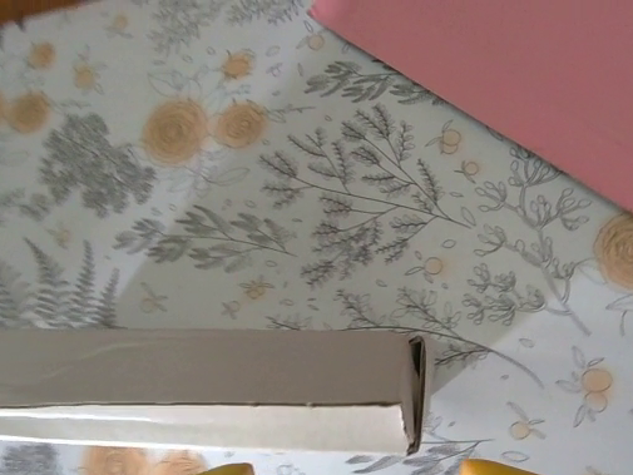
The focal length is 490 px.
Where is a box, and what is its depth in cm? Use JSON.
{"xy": [257, 389], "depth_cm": 10.6}
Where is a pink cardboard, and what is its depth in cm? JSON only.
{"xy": [626, 93], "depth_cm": 22.7}
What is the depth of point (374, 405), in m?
0.10
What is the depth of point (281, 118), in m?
0.28
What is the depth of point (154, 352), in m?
0.12
